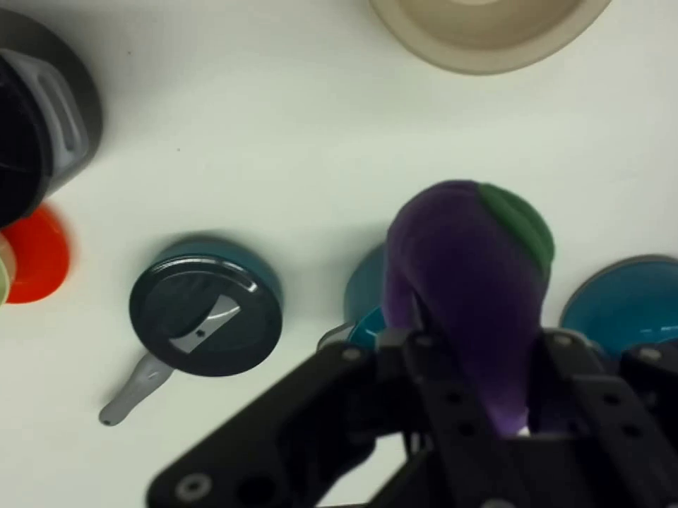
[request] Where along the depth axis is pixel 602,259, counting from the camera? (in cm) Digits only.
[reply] 41.7
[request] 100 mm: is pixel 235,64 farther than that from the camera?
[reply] Yes
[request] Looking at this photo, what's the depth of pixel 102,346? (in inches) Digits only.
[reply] 17.7
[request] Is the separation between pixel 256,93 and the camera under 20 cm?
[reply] No
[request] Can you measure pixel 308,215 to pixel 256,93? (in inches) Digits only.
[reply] 3.7
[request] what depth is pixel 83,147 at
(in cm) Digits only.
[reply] 28.3
